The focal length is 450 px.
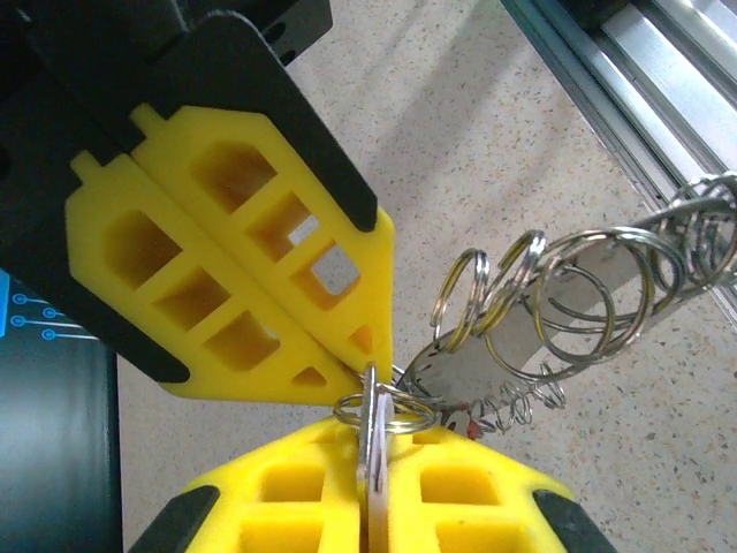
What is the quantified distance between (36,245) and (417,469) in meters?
0.071

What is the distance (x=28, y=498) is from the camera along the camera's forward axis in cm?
55.5

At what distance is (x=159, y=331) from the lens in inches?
3.12

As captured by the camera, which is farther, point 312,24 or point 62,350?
point 62,350

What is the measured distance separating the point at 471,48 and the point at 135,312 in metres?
0.384

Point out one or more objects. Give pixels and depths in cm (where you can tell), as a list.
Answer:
- keyring (371, 449)
- keys (371, 485): 6.2 cm

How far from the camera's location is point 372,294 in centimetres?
8.3

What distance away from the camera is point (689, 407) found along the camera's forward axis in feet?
0.789

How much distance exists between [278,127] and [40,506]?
704 millimetres

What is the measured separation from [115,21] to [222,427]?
1.620 feet

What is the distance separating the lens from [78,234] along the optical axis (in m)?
0.072

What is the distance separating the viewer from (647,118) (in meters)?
0.283

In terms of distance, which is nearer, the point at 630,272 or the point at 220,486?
the point at 220,486

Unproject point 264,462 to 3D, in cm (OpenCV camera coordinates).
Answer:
(-1.6, 2.9, 7.0)

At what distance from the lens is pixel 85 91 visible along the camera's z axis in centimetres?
6.5

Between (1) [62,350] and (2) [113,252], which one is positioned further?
(1) [62,350]

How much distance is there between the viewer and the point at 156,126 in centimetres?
6.8

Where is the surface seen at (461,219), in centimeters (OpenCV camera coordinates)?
(7.3, -4.4, 35.4)
